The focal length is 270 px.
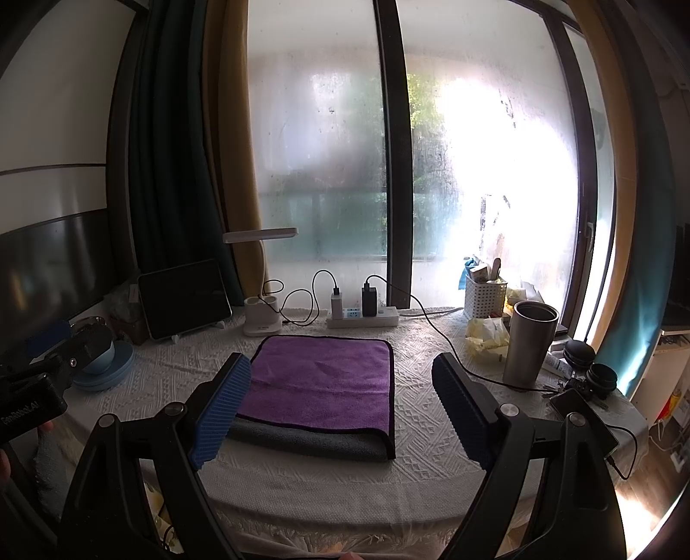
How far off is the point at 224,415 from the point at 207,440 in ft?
0.05

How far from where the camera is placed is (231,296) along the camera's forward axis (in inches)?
29.98

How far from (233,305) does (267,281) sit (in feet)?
0.48

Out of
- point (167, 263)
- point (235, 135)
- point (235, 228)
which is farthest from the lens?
point (167, 263)

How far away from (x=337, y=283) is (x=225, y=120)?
0.63 meters

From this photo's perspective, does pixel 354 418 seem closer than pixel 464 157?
Yes

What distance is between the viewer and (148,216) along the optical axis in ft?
2.15

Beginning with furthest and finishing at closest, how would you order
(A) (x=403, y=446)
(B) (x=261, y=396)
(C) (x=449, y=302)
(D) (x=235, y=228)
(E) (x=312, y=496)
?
(C) (x=449, y=302) > (D) (x=235, y=228) > (B) (x=261, y=396) > (A) (x=403, y=446) > (E) (x=312, y=496)

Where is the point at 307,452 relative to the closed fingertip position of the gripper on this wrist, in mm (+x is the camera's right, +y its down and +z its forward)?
(-48, 199, 184)

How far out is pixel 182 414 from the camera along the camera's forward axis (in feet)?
0.22

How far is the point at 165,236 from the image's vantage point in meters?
0.70

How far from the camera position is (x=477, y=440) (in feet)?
0.22

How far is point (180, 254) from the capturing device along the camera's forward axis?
2.367 feet

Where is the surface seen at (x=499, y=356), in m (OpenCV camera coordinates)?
(0.318, 0.149, 0.452)

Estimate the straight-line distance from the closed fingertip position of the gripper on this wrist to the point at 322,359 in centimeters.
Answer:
43.4

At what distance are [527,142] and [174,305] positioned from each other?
124.0cm

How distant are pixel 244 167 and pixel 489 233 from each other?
787 mm

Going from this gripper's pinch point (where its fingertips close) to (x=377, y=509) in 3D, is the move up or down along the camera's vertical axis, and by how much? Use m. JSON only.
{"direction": "down", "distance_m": 0.230}

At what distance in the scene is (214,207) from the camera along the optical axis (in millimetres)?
650

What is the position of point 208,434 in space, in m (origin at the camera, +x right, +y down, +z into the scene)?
(-0.044, 0.050, 0.070)

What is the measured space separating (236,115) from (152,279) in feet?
1.60

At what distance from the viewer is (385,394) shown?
16.88 inches

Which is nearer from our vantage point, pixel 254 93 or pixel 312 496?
pixel 312 496

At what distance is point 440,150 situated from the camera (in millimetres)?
717

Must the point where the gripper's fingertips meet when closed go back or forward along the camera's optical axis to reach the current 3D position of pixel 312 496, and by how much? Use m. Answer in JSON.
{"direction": "forward", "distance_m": 0.119}

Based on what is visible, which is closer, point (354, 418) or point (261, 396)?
point (354, 418)

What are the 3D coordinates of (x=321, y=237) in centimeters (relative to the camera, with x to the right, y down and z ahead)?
(-6.4, -15.0, 86.0)
